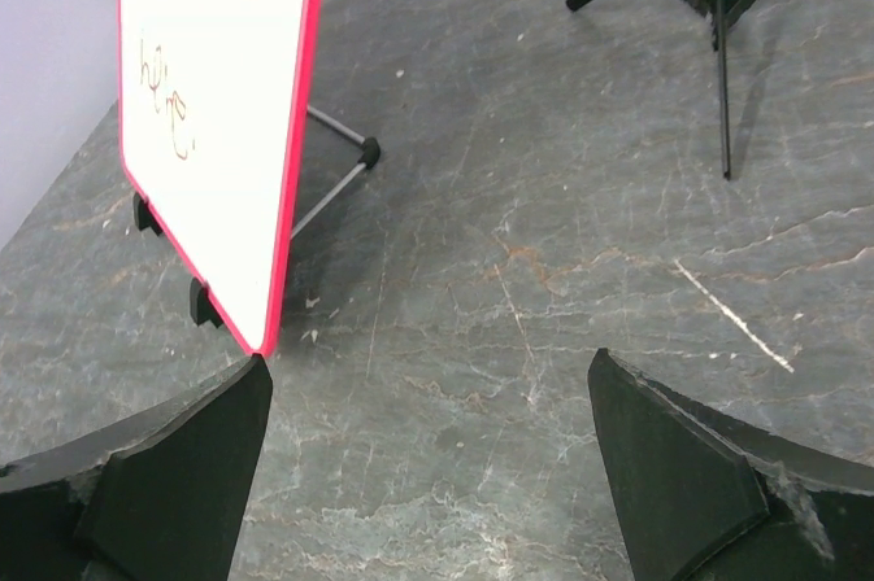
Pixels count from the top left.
range to the whiteboard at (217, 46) from gripper tips: 24.6 centimetres
